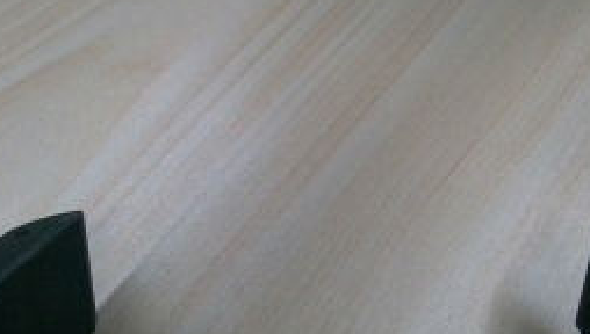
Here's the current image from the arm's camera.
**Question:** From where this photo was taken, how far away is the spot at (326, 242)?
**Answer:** It's about 11cm away.

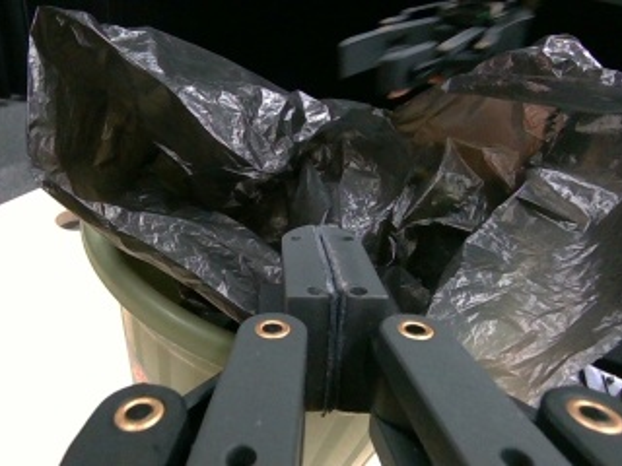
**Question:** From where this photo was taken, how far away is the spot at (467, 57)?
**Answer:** It's about 29cm away.

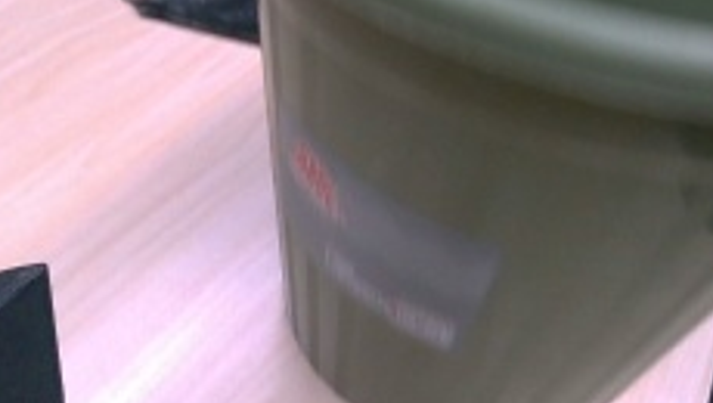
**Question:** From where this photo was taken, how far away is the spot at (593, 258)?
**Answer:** It's about 16cm away.

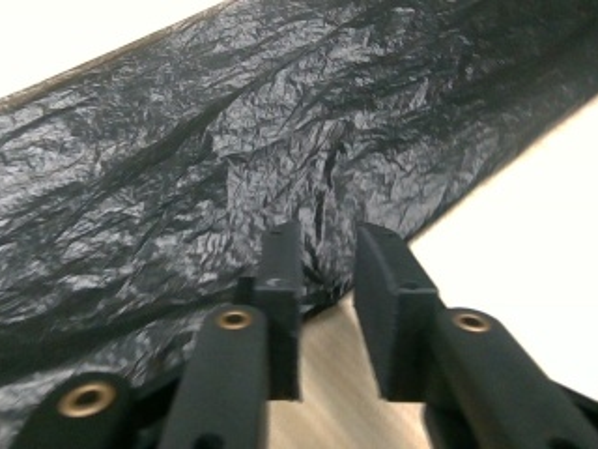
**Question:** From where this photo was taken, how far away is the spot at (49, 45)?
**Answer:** It's about 16cm away.

